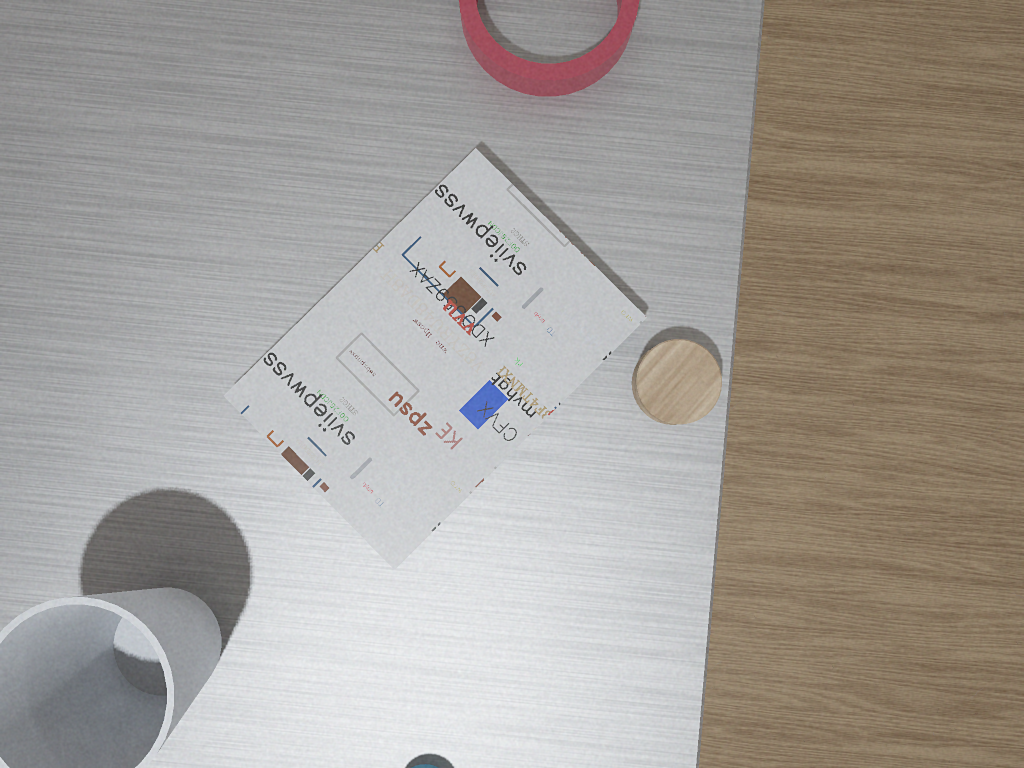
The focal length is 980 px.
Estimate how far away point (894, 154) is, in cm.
118.9
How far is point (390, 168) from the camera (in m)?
0.523
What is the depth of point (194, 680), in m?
0.442
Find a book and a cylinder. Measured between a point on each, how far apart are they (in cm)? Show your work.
Book: pixel (435, 358), depth ≈ 49.8 cm
Cylinder: pixel (677, 382), depth ≈ 49.5 cm
Gap in the image plane ≈ 12.3 cm
Depth gap = 49.8 − 49.5 = 0.3 cm
Distance = √(gap in the image plane² + depth gap²) = √(12.3² + 0.3²) = 12.3 cm
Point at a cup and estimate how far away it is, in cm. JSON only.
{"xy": [102, 677], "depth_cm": 48.8}
